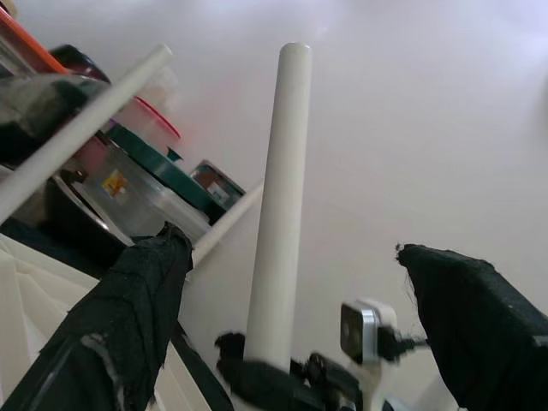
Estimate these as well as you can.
> Find the depth of point (423, 296). (in m) No need to be exact. Digits only.
0.09
> If I'm looking through this camera, how far away is point (487, 313)? (in m) No need to be exact. Digits only.
0.07
> Point (464, 331) vs point (390, 365): is the first one nearer the camera?
Yes.
> Can you estimate how far point (413, 271) is from point (390, 365)? (in m) No need to be exact. Digits only.
0.19
> I'd like to know the distance between point (464, 331) and point (169, 259). (in m) No need to be exact. Digits only.
0.07
> Please estimate how far point (445, 312) lies from point (423, 296). (in m) No need to be exact. Digits only.
0.01
> What depth would a depth sensor at the camera report for point (413, 271)? (in m) No need to be exact. Digits only.
0.09
> Could you check if point (169, 259) is closer to the camera than 0.2 m?
Yes.
